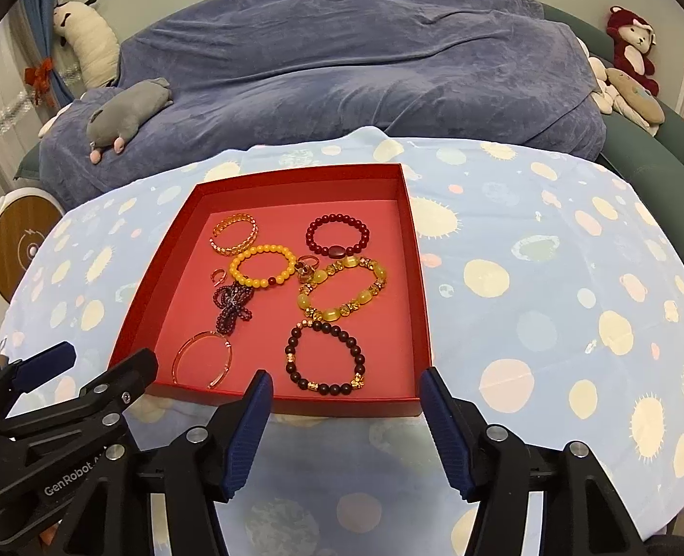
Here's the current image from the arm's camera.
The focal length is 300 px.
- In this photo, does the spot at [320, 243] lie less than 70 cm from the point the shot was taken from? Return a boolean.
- true
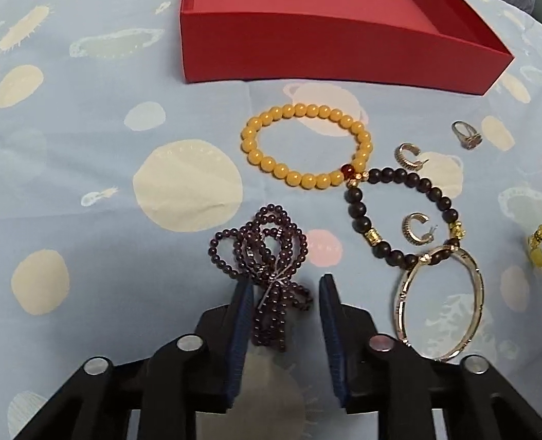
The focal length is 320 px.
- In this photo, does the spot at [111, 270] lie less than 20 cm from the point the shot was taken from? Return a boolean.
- true
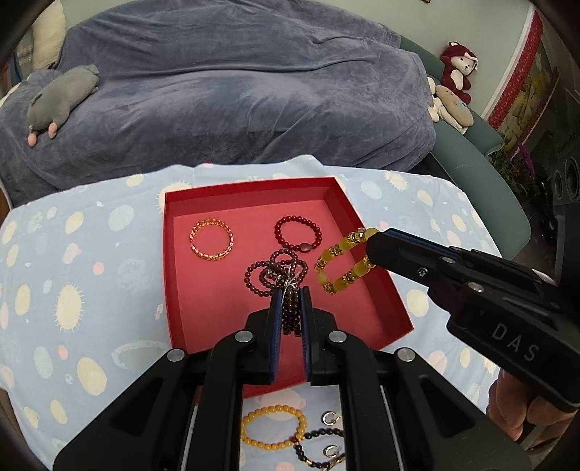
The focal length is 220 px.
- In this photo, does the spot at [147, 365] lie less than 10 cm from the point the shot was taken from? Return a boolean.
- false
